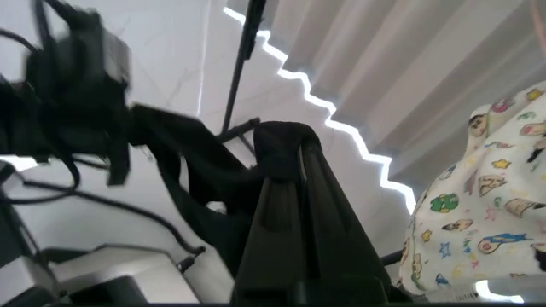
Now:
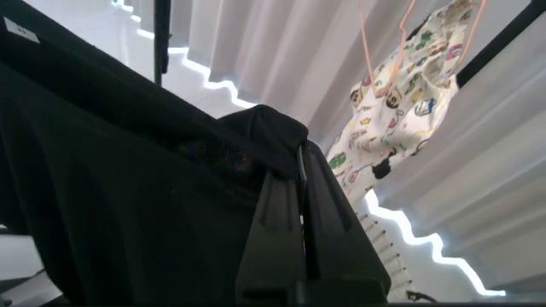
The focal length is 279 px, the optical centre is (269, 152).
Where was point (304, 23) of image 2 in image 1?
[412, 20]
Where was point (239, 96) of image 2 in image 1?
[312, 92]
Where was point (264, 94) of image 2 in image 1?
[342, 94]
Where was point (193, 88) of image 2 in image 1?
[267, 74]
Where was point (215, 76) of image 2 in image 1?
[291, 65]
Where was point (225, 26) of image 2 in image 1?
[315, 13]
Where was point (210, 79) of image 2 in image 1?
[284, 67]
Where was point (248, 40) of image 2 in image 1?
[338, 32]
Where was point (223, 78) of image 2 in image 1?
[299, 69]
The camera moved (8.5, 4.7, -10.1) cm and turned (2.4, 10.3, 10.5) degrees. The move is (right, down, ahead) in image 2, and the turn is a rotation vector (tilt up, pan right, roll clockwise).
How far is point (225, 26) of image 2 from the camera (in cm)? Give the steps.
Same point in image 1: (315, 13)
Lens distortion: small
Corrected for the turn = (315, 13) rotated by (-2.4, -10.3, -10.5) degrees = (240, 27)
Parallax in x = 240 - 225 = 15 px
Pixels from centre = 240 - 269 = -29 px
Depth = (focal length * move right - pixels from centre * move ahead) / parallax = (279 * 8.5 - (-29) * (-10.1)) / 15 = (2371.5 - 292.9) / 15 = 2078.6 / 15 = 138.6 cm
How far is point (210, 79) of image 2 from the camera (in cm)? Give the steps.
Same point in image 1: (284, 67)
Lens distortion: small
Corrected for the turn = (284, 67) rotated by (-2.4, -10.3, -10.5) degrees = (219, 82)
Parallax in x = 219 - 210 = 9 px, too small to triangulate
Depth by eye: about 159.5 cm
